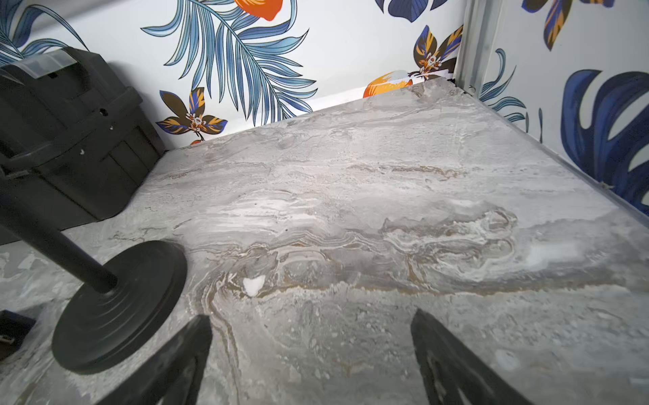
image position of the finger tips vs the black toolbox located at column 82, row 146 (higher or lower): lower
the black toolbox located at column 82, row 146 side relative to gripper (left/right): left
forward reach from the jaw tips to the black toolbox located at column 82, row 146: 0.227 m
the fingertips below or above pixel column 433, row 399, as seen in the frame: above
